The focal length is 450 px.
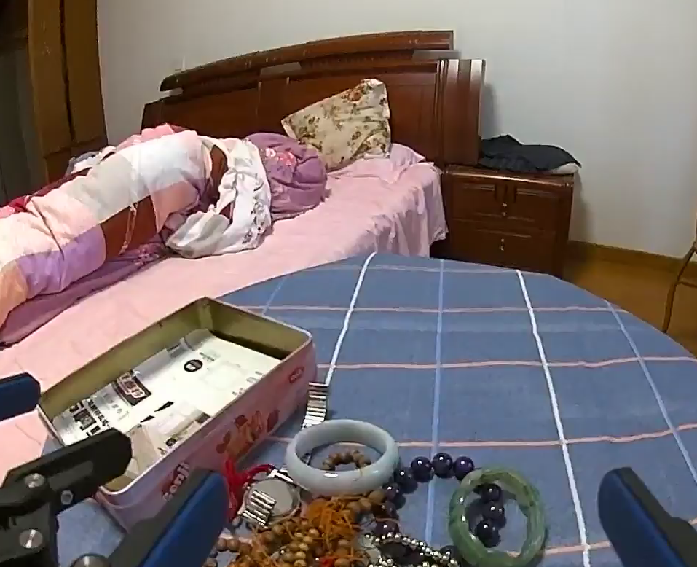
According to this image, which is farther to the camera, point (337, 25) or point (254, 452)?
point (337, 25)

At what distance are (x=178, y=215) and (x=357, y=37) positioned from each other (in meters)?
1.34

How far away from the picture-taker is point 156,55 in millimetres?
2494

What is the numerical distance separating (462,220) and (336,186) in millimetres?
537

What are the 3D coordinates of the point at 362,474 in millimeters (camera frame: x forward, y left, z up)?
(238, -6, -108)

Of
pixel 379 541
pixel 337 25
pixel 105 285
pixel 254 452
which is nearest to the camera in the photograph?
pixel 379 541

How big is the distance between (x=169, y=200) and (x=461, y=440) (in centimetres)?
101.4

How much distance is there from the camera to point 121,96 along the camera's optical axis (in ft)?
9.02

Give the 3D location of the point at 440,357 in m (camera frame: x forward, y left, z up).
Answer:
(0.374, -0.079, -0.063)

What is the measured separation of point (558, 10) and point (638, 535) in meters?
2.15

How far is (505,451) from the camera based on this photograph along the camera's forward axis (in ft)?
0.89

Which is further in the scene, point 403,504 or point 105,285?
point 105,285

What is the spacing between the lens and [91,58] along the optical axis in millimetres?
2611

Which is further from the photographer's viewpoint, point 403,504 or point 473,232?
point 473,232

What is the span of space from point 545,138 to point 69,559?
84.12 inches

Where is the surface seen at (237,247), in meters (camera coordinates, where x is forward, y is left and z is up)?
(1.097, 0.277, 0.094)

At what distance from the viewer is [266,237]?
1.18 metres

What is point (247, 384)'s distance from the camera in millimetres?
365

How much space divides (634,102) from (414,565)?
2.09 m

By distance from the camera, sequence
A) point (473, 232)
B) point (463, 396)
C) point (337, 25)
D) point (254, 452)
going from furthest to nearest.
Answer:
point (337, 25), point (473, 232), point (463, 396), point (254, 452)

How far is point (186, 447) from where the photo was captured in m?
0.25

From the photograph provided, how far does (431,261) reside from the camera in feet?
1.77

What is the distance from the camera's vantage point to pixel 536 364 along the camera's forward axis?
347 millimetres
